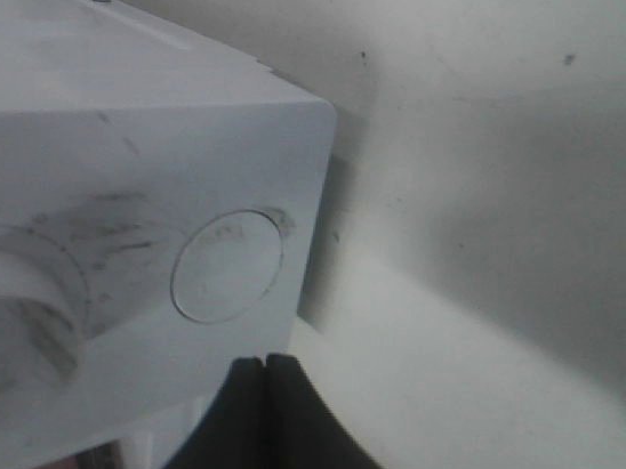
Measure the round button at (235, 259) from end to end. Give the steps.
True span ≈ 3.5 cm
Edge pixels: (178, 309), (275, 225)
Span in the image = √((275 - 178)² + (309 - 225)²) = 128 px
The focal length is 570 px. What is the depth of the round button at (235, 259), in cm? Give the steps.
Distance from the camera = focal length × true span / span in the image = 570 × 3.5 / 128 = 15.6 cm
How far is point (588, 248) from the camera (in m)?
0.12
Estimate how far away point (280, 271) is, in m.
0.17
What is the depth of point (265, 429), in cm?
10.0
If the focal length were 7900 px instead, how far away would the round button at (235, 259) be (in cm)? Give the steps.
Distance from the camera = focal length × true span / span in the image = 7900 × 3.5 / 128 = 216.0 cm
